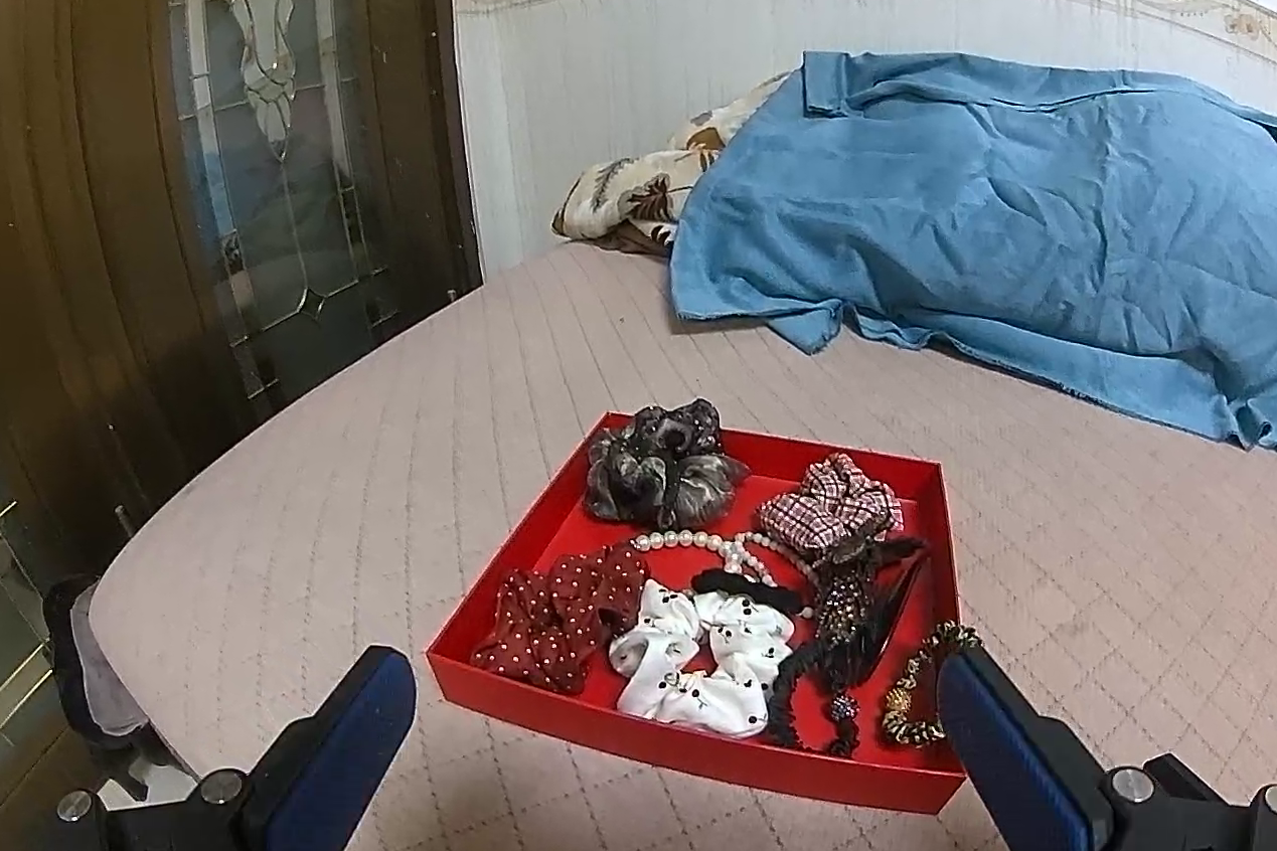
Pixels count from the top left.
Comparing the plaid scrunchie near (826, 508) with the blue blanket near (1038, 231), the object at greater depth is the blue blanket.
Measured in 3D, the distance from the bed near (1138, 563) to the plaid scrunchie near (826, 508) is 242mm.
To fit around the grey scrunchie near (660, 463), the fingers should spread 100mm.
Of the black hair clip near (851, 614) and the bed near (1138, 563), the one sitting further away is the bed.
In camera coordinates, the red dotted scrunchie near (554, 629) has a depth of 274mm.
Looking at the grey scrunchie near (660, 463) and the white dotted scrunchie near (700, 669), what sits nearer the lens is the white dotted scrunchie.
